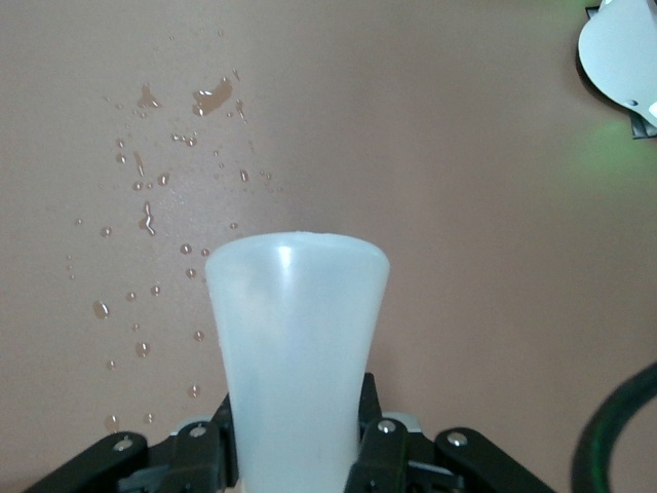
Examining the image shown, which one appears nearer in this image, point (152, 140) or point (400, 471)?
point (400, 471)

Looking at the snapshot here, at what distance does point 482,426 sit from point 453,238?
0.577 feet

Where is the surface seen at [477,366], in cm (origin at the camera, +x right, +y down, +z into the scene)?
(13.6, 11.0, 36.7)

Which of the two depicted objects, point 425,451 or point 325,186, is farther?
point 325,186

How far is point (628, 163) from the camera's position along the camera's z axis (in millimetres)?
440

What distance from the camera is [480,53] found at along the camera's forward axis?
1.516 ft

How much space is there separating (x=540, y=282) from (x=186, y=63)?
434mm

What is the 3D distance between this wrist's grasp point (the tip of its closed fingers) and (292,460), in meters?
0.05

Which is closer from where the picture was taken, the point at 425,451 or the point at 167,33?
the point at 425,451

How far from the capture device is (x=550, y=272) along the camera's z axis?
39.9 centimetres

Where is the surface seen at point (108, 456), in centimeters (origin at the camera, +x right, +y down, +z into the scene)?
(-5.8, 5.4, 10.2)

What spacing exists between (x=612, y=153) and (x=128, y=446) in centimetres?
52.5

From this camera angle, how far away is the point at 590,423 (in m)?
0.36

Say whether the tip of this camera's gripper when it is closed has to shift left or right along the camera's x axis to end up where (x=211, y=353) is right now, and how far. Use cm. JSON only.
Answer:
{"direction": "left", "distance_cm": 9.4}

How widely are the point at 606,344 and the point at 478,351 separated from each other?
131 mm

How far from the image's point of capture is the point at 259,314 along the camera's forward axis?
0.12m

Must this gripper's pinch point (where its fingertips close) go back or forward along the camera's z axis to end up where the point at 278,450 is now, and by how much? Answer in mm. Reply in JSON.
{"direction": "back", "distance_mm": 51}

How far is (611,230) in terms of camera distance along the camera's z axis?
41.7cm

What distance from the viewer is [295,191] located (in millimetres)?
396

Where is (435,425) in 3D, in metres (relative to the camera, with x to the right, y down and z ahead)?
(0.093, 0.157, 0.350)

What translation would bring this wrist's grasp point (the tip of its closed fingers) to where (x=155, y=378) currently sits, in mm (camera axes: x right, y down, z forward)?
(-140, 52, 176)

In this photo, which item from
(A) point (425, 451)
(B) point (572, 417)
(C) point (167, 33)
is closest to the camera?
(A) point (425, 451)

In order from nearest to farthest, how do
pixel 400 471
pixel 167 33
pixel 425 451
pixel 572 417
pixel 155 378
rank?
pixel 400 471 < pixel 425 451 < pixel 155 378 < pixel 572 417 < pixel 167 33

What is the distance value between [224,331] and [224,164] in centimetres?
30.2

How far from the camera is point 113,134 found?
0.40 m

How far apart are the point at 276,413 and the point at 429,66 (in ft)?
1.45

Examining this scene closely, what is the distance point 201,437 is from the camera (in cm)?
11.2
